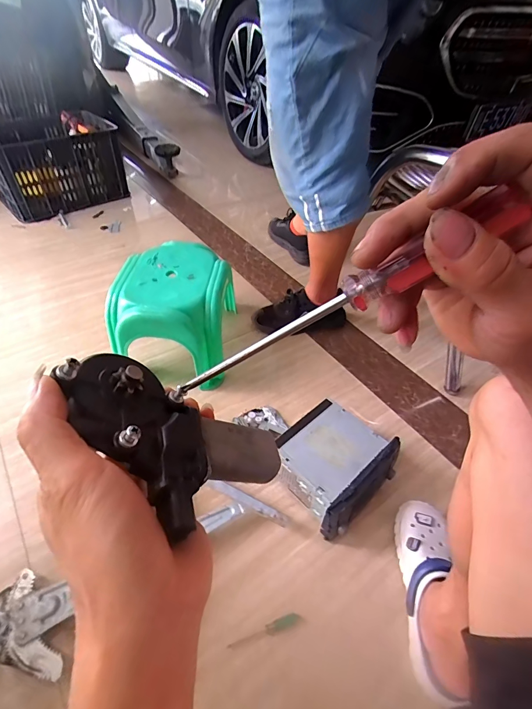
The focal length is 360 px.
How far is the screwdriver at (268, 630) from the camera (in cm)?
59.1
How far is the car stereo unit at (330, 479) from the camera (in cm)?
73.2
